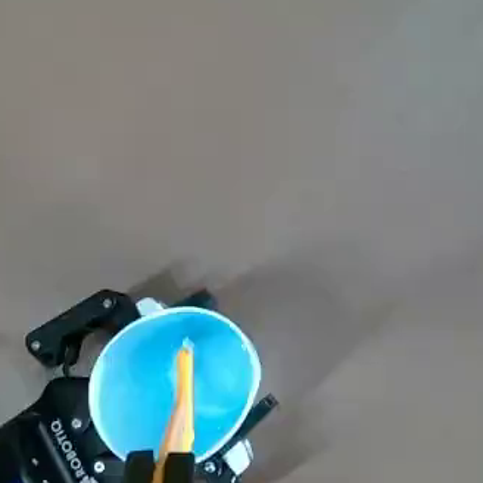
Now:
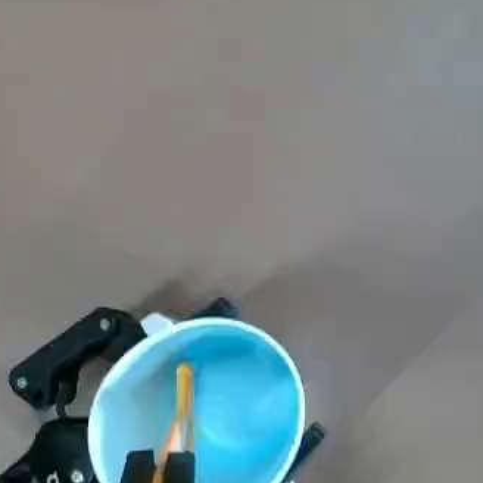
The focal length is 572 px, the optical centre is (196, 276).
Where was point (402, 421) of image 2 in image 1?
[342, 401]
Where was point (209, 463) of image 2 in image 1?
hidden
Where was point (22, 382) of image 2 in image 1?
[36, 344]
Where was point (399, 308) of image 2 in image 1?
[348, 309]
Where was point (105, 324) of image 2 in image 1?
[107, 303]
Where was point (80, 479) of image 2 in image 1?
[79, 425]
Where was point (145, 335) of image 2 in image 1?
[139, 315]
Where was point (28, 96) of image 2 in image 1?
[55, 101]
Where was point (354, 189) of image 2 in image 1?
[320, 208]
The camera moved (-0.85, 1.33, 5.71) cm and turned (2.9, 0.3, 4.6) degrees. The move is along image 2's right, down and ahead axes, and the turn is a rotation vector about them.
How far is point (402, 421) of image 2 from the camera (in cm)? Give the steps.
Same point in image 1: (342, 401)
Lens distortion: small
Without the rotation = (342, 401) rotated by (-2.9, -0.3, -4.6) degrees = (351, 419)
Shift in x = 351 - 402 = -51 px
Pixels from centre = 351 - 196 = 155 px
Depth = (focal length * move right - pixels from centre * move ahead) / shift = (572 * (-0.85) - 155 * 5.71) / (-51) = (-486.2 - 885.05) / (-51) = -1371.25 / (-51) = 26.9 cm
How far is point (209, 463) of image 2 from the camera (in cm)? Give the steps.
Same point in image 1: hidden, so can't triangulate
Estimated depth ~ 26.0 cm
